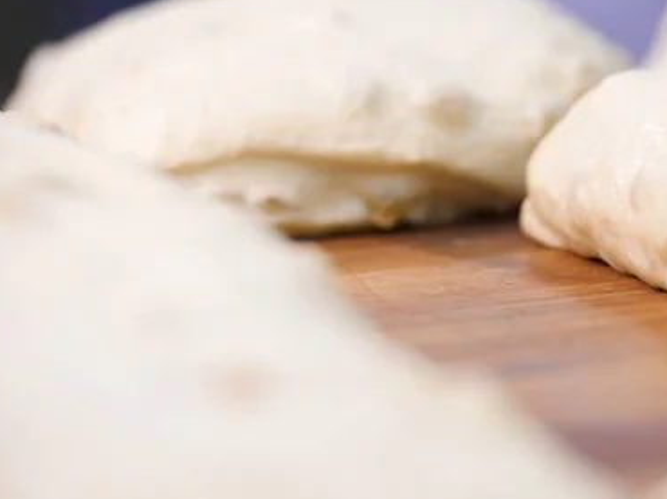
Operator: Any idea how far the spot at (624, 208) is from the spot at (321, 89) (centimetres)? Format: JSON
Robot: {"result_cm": 7.1}
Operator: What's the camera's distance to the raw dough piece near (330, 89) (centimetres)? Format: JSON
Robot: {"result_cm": 32.6}
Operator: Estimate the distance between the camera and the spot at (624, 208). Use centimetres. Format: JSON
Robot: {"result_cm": 28.1}
